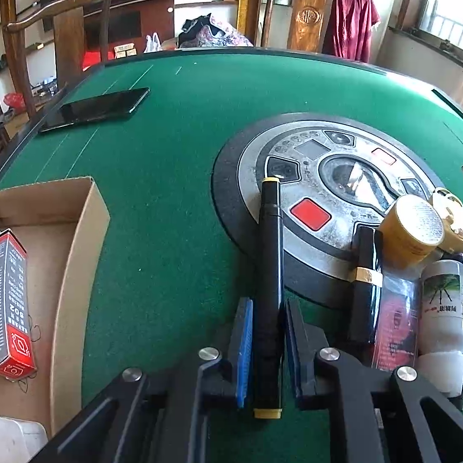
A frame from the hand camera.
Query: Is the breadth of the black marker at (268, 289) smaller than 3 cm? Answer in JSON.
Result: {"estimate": true}
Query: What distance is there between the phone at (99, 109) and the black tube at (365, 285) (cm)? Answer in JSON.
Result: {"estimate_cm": 33.7}
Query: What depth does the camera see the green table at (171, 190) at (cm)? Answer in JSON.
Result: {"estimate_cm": 17.6}
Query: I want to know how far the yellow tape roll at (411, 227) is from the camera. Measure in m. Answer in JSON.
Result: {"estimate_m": 0.131}
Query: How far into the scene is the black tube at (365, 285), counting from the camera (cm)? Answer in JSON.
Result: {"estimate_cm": 12.7}
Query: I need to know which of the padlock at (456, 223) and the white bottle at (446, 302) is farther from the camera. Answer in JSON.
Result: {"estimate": "padlock"}
